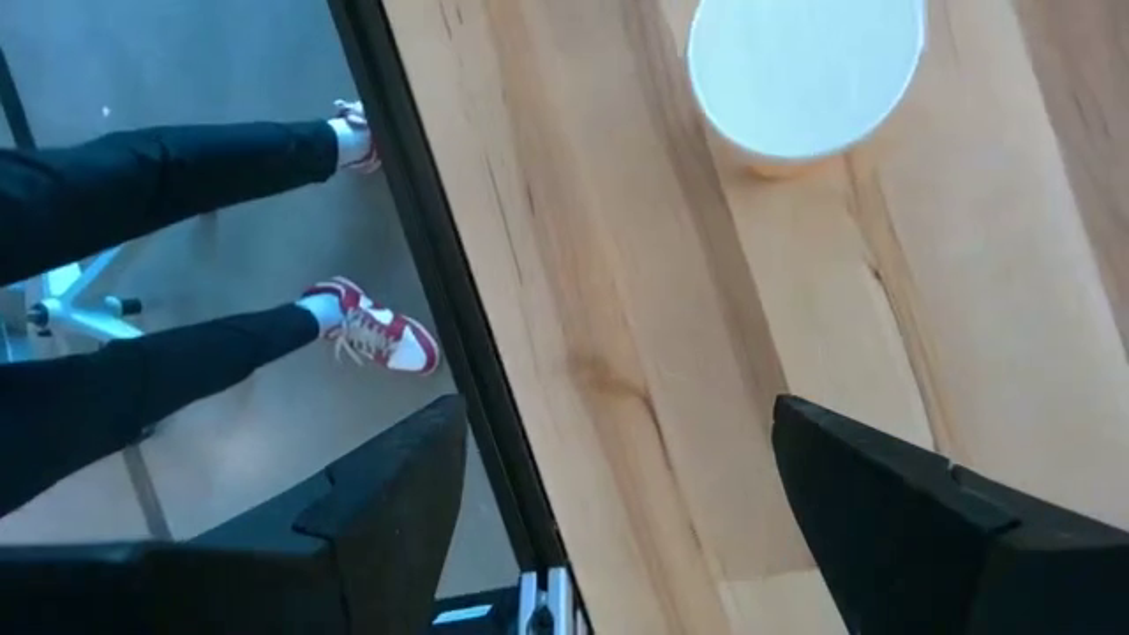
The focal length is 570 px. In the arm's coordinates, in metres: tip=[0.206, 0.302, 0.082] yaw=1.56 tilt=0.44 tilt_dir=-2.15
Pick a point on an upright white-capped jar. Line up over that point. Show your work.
Upright white-capped jar: at (807, 71)
Spot straight below the gripper: (707, 343)
Offset right in the image ~ 0.028 m
Offset up in the image ~ 0.067 m
Image right, in the arm's axes = (cos(yaw), sin(yaw)) = (cos(1.56), sin(1.56)) = (0.011, 1.000)
Image up, in the arm's axes = (-sin(yaw), cos(yaw)) = (-1.000, 0.011)
Move = offset right * image right + offset up * image up = 0.028 * (0.011, 1.000) + 0.067 * (-1.000, 0.011) = (-0.067, 0.029) m
New position = tip + move = (0.206, 0.302) + (-0.067, 0.029) = (0.139, 0.331) m
Length of the move = sqrt((-0.067)**2 + 0.029**2) = 0.073 m
Lined up before moving (within 0.02 m)? 0.073 >= 0.02, so no
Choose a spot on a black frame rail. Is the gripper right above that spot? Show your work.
Black frame rail: at (440, 265)
Spot straight below the gripper: (707, 343)
Offset right in the image ~ -0.100 m
Offset up in the image ~ 0.025 m
Image right, in the arm's axes = (cos(yaw), sin(yaw)) = (cos(1.56), sin(1.56)) = (0.011, 1.000)
Image up, in the arm's axes = (-sin(yaw), cos(yaw)) = (-1.000, 0.011)
Move = offset right * image right + offset up * image up = -0.100 * (0.011, 1.000) + 0.025 * (-1.000, 0.011) = (-0.026, -0.100) m
New position = tip + move = (0.206, 0.302) + (-0.026, -0.100) = (0.180, 0.202) m
Length of the move = sqrt((-0.026)**2 + (-0.100)**2) = 0.103 m
Lined up (within 0.02 m)? 0.103 >= 0.02, so no
